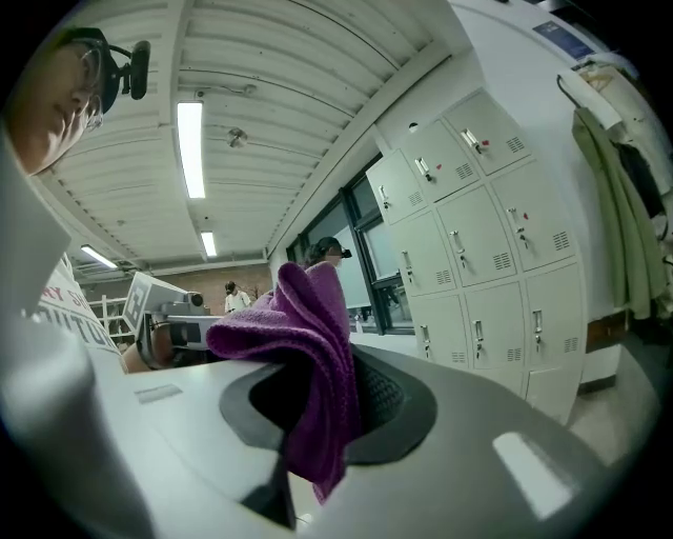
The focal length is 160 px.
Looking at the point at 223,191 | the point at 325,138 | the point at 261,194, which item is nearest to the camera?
the point at 325,138

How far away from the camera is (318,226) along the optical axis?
334.4cm

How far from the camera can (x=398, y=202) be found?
0.925 metres

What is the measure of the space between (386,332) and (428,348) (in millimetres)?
1336

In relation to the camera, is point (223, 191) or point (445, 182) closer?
point (445, 182)

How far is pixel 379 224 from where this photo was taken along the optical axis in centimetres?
208.7

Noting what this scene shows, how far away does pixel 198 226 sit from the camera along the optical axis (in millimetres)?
2576

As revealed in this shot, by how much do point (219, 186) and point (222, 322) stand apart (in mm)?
2773

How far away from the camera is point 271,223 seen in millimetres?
3536

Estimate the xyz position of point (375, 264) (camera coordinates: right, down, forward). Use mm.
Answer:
(586, -36, 2217)

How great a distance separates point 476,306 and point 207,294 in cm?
530.2

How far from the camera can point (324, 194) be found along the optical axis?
2.533m

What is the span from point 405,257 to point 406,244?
7.9 centimetres

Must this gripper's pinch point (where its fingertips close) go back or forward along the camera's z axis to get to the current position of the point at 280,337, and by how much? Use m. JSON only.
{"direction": "back", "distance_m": 0.028}

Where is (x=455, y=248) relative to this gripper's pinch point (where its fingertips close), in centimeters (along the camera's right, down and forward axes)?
(63.1, -14.7, 59.4)

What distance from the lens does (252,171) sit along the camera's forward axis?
1.915 metres

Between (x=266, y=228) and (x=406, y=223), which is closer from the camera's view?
(x=406, y=223)

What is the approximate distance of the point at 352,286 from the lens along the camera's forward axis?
2.636 metres

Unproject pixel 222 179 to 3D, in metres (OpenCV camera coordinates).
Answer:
(-1.610, -1.259, 1.828)

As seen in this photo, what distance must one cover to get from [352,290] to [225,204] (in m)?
2.664

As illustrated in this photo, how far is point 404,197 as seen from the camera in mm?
886

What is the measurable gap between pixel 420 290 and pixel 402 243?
30.4 centimetres

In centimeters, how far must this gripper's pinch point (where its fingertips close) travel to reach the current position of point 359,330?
259.1

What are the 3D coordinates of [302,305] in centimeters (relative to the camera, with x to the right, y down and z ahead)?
(-2.0, 2.4, 9.4)

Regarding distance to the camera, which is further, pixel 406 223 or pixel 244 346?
pixel 406 223

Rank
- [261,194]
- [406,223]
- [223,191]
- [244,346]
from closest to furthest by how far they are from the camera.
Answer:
[244,346] < [406,223] < [223,191] < [261,194]

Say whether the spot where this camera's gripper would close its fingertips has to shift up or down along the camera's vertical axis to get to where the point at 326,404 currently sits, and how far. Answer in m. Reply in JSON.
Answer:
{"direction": "down", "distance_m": 0.034}
